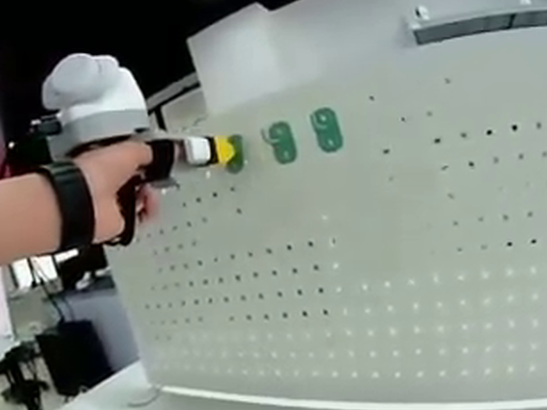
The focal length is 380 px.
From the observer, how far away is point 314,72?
2831 millimetres

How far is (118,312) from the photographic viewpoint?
217.6cm

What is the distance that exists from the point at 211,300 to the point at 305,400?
0.179 metres

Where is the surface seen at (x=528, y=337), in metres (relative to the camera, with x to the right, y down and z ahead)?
(0.261, 0.110, 0.298)

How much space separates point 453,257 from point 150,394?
20.08 inches

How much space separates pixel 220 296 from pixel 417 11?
214.1cm

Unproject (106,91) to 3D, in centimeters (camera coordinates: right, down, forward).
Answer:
(-12.0, -9.1, 25.5)

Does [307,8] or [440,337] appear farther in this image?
[307,8]

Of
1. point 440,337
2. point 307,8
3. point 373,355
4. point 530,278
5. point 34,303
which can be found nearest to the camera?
point 530,278

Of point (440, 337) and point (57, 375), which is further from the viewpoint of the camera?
point (57, 375)

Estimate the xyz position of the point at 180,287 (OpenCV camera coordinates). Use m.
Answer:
(-0.126, 0.112, 0.494)

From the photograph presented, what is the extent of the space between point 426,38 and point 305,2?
1152 mm

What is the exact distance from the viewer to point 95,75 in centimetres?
24.4

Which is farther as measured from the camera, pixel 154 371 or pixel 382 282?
pixel 154 371

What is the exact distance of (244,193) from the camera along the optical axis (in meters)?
0.426

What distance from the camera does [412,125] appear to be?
33.3cm

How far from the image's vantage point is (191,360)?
19.96 inches

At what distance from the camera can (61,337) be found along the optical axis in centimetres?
223.1

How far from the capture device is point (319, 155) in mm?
380

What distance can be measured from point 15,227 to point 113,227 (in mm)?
74

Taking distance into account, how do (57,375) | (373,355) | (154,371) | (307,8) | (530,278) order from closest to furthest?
(530,278)
(373,355)
(154,371)
(57,375)
(307,8)

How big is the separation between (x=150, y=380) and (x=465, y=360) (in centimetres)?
49.9

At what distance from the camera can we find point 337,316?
393mm
